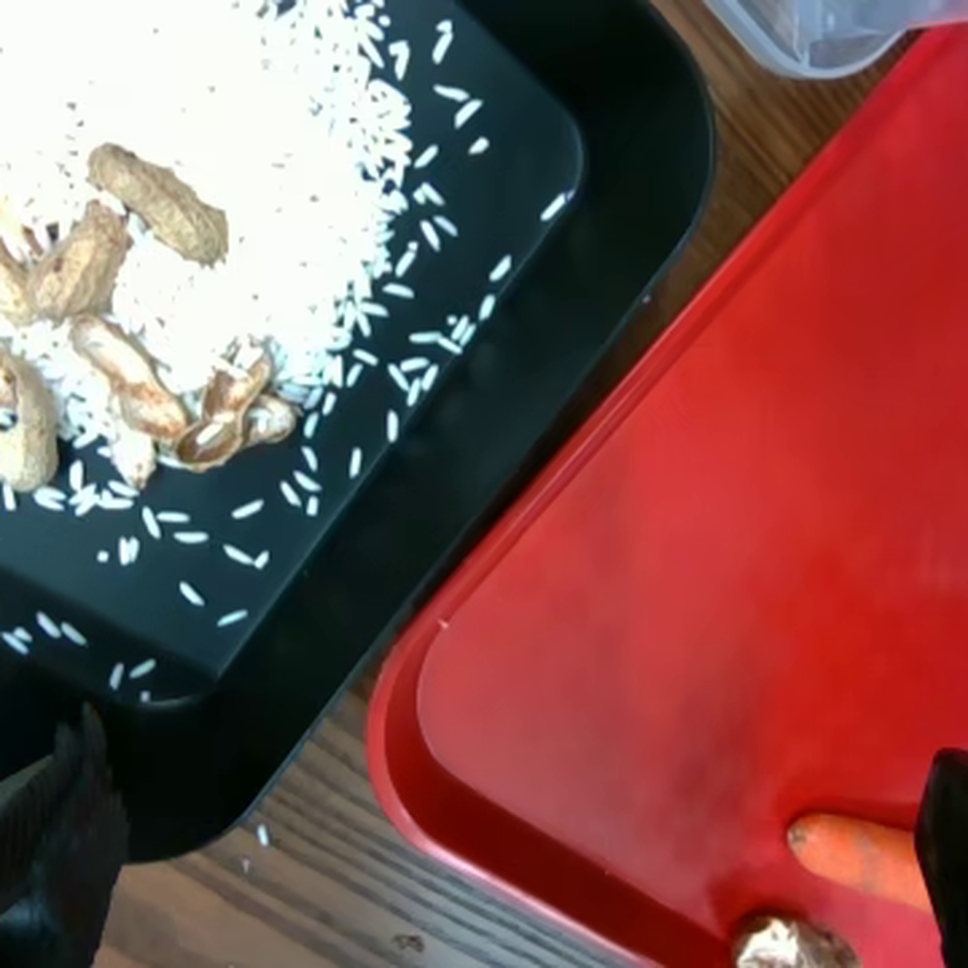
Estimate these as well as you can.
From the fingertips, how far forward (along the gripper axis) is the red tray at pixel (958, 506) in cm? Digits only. 15.1
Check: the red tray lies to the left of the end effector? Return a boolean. False
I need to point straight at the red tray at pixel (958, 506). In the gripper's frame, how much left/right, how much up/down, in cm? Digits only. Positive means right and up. 12.6, -4.3
